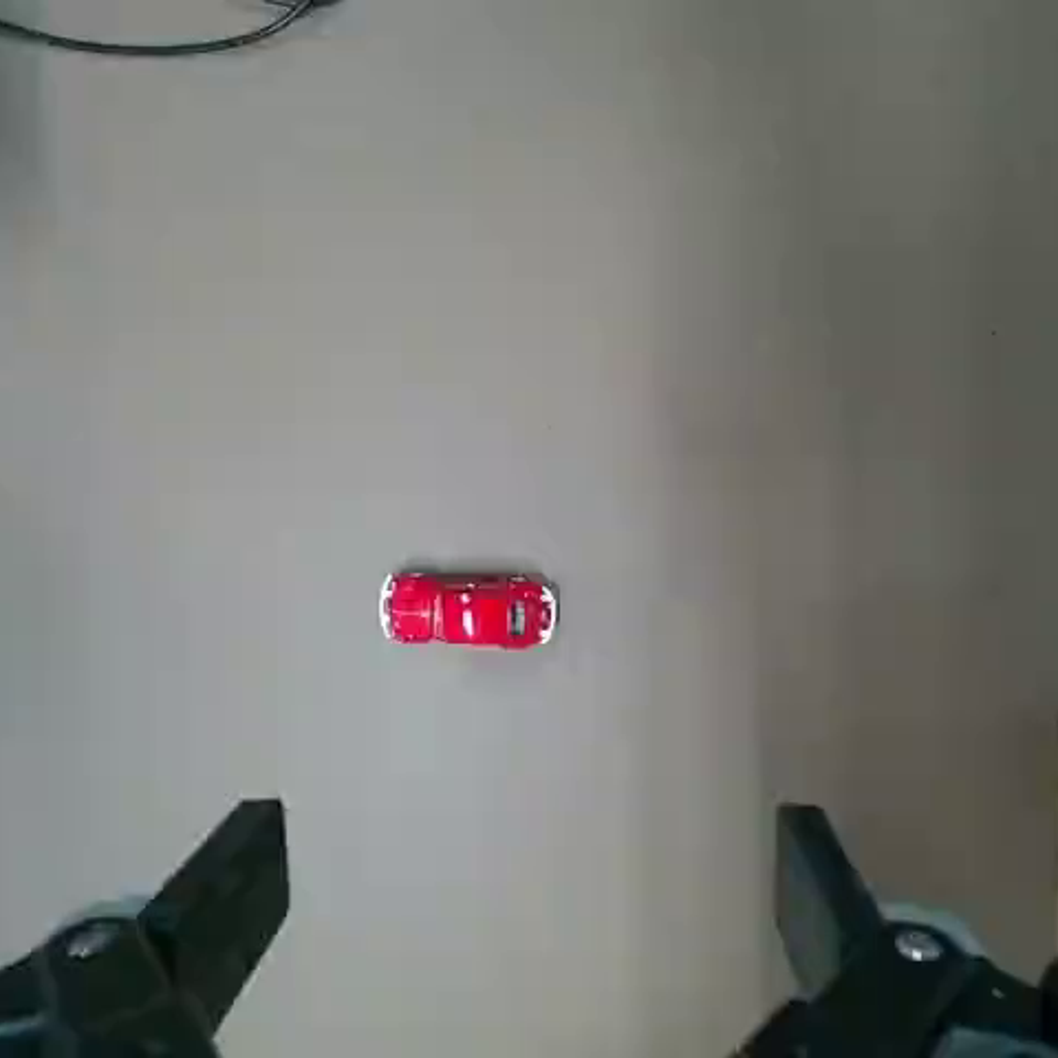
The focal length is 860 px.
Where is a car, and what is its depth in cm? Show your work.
Pixel: (468, 613)
Endpoints: (380, 606), (556, 612)
Apparent size = √((556 - 380)² + (612 - 606)²) = 176 px
Physical size ≈ 11.9 cm
Depth = focal length · physical size / apparent size = 860 · 11.9 / 176 = 58.1 cm
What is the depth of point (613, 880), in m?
0.609
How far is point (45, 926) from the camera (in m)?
0.617
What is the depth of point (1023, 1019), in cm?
9.2
